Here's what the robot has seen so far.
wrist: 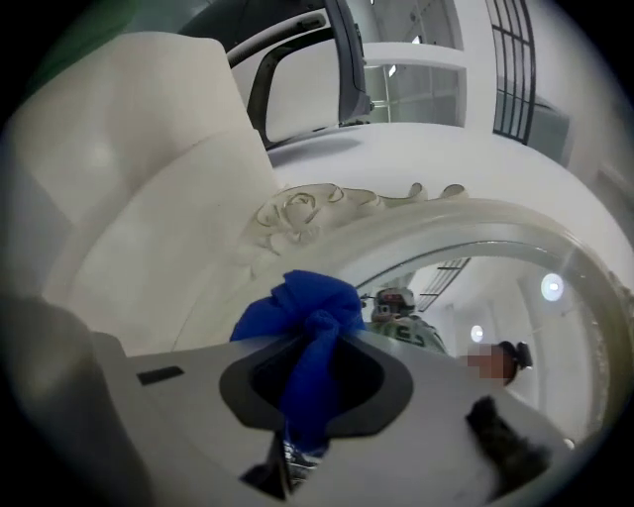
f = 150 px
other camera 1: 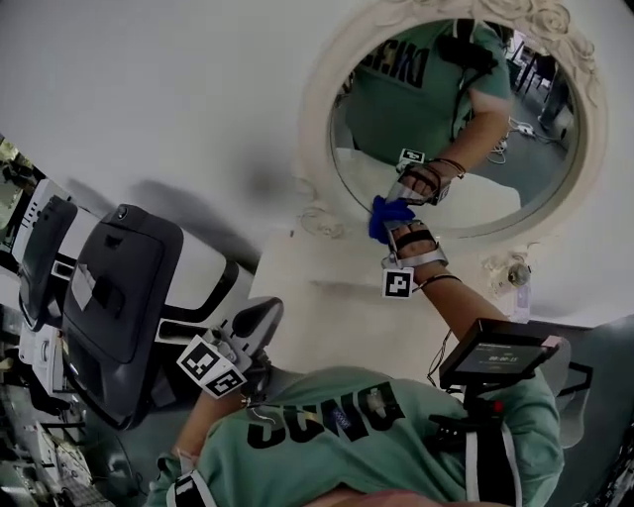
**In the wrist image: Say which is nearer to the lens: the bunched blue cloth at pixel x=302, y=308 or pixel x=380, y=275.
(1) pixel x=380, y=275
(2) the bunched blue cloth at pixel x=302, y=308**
(2)

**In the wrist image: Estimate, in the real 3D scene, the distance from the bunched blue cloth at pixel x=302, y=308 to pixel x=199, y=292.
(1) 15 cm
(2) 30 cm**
(1)

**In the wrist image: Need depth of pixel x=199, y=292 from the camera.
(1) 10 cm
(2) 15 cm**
(2)

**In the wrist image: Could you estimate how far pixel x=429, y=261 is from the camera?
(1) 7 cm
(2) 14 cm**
(2)

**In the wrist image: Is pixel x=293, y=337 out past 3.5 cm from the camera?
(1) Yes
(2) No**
(1)

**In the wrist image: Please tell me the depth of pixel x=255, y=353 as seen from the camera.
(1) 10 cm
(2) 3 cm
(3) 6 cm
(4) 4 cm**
(3)

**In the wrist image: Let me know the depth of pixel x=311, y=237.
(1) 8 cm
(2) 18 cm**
(2)

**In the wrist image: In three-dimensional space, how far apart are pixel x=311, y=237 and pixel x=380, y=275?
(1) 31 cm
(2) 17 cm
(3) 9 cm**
(3)

